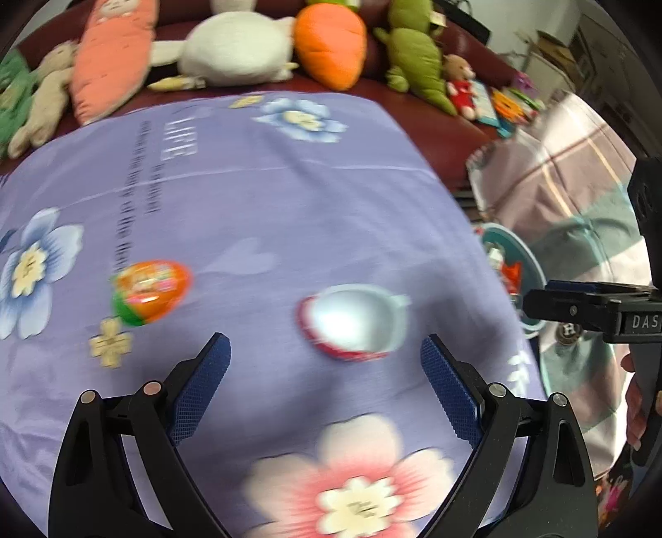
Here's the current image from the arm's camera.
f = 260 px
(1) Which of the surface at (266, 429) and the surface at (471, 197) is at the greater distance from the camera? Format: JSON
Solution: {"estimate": "surface at (471, 197)"}
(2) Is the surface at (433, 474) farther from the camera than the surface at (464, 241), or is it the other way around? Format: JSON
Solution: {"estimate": "surface at (464, 241)"}
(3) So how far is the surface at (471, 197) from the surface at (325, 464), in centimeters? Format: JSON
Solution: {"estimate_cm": 68.6}
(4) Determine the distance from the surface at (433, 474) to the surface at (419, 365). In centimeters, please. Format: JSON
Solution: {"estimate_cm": 10.0}
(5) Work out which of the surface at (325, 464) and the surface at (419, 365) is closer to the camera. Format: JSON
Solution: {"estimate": "surface at (325, 464)"}
